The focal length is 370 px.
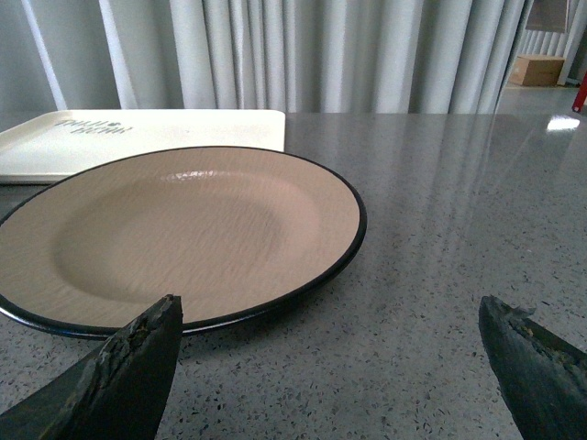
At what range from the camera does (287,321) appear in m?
0.214

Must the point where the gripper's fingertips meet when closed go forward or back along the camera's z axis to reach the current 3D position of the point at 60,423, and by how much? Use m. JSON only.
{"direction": "back", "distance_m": 0.042}

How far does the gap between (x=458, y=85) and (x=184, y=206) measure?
56.7cm

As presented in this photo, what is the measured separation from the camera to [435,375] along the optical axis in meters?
0.183

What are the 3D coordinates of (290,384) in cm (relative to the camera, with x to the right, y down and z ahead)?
(-0.2, 7.9, 17.9)

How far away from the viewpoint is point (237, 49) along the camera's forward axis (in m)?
0.593

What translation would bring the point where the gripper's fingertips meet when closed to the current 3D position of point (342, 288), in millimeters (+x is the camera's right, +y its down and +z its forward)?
(24, 20, 140)

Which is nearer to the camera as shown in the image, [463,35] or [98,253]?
[98,253]

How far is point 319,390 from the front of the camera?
17.5 cm

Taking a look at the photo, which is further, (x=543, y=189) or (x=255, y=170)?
(x=543, y=189)

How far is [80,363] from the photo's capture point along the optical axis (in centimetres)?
7.2

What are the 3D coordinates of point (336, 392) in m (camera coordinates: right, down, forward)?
(0.020, 0.081, 0.175)

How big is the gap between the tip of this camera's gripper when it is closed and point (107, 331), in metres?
0.096

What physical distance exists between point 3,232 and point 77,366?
0.191 meters

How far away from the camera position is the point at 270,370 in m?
0.185

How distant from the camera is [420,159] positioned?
45.6cm

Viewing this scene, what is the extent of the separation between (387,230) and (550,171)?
0.259 metres

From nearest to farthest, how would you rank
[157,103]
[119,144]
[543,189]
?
[543,189], [119,144], [157,103]

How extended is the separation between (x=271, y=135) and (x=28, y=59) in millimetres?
475

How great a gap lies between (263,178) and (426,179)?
0.196 metres

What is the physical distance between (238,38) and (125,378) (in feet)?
1.999

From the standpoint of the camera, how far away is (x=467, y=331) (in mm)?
209

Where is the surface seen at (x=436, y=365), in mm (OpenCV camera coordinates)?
(74, 73, 188)

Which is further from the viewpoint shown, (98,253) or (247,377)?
(98,253)

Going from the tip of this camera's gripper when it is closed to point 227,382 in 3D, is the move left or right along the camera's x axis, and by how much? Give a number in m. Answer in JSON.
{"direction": "left", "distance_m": 0.041}

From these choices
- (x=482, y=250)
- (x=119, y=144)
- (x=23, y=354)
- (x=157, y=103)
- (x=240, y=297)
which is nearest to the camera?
(x=240, y=297)

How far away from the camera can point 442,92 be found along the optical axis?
0.645m
